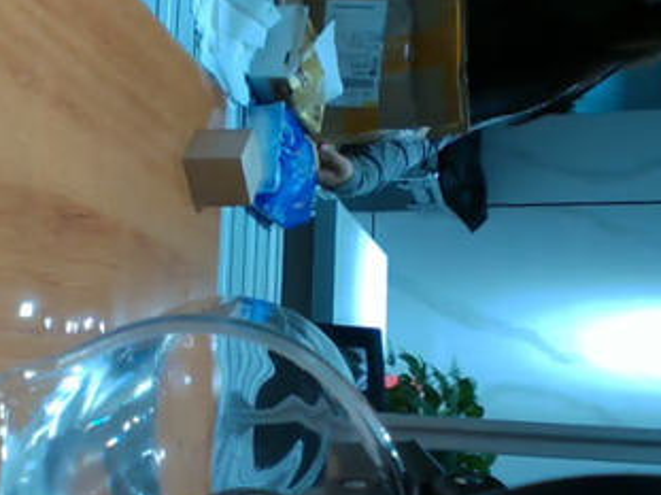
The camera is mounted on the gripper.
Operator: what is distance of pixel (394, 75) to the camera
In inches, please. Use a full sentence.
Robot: Pixel (394, 75) appears at a camera distance of 48 in.
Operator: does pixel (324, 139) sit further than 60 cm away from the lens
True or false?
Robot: true
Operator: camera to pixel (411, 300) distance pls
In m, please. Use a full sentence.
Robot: The distance between the lens and pixel (411, 300) is 3.88 m.
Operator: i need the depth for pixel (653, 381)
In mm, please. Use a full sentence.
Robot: The distance from the camera to pixel (653, 381) is 3656 mm.
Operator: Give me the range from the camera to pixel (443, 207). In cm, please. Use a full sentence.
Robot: The range from the camera to pixel (443, 207) is 391 cm.
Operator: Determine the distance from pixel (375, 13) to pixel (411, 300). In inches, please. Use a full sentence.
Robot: Going straight from pixel (375, 13) to pixel (411, 300) covers 108 in.
